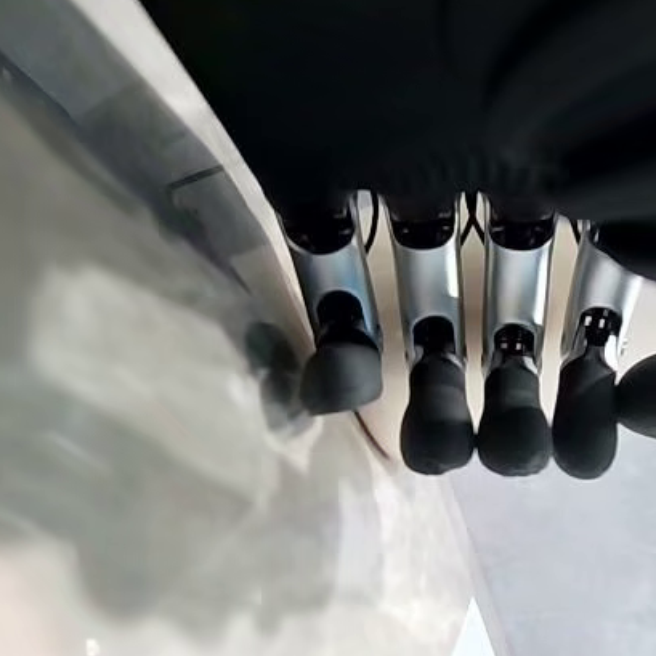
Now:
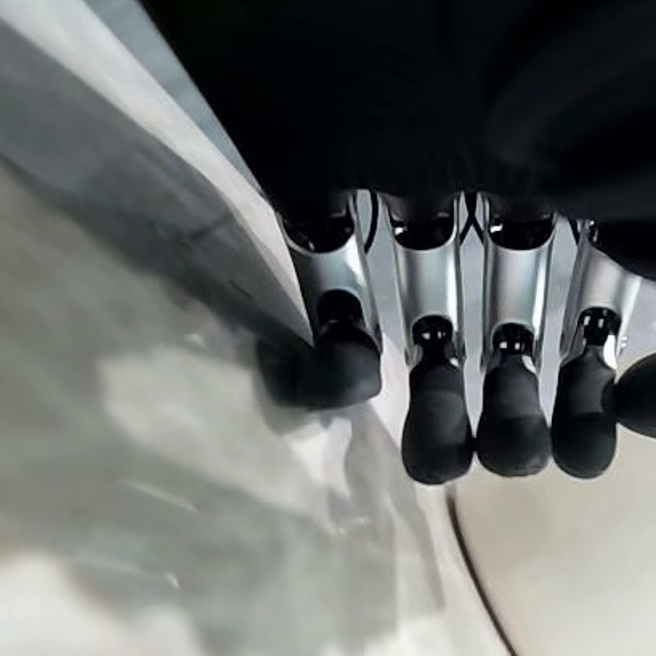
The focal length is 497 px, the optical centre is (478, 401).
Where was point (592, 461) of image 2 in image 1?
on the gripper
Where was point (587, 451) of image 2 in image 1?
on the gripper
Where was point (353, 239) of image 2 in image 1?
on the gripper
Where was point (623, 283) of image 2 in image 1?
on the gripper
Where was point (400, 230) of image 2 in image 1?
on the gripper
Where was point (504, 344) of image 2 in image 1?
on the gripper
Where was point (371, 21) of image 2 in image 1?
on the gripper
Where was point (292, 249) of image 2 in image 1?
on the gripper
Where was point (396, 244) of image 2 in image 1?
on the gripper
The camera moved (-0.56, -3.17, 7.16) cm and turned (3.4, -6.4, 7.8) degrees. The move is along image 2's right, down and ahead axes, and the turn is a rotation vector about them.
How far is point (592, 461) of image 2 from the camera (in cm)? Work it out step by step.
In image 1: it moves with the camera, so can't triangulate
Depth by eye ~ 13.0 cm
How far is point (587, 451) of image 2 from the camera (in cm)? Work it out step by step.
In image 1: it moves with the camera, so can't triangulate
Depth by eye ~ 12.9 cm
